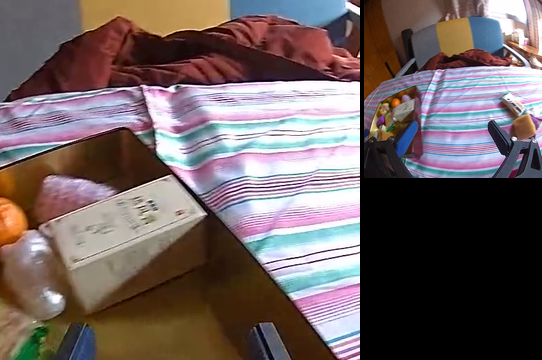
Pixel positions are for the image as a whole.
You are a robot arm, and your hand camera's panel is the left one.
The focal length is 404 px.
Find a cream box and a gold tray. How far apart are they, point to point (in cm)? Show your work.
Cream box: pixel (131, 235), depth ≈ 25.5 cm
Gold tray: pixel (180, 344), depth ≈ 25.6 cm
Offset across the image ≈ 7.8 cm
Depth offset = 25.6 − 25.5 = 0.1 cm
Total distance = √(offset across the image² + depth offset²) = √(7.8² + 0.1²) = 7.8 cm
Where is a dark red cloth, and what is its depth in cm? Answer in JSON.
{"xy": [212, 49], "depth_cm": 62.1}
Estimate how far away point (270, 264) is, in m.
0.30
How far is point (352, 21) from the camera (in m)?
0.98
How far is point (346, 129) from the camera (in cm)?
44.4
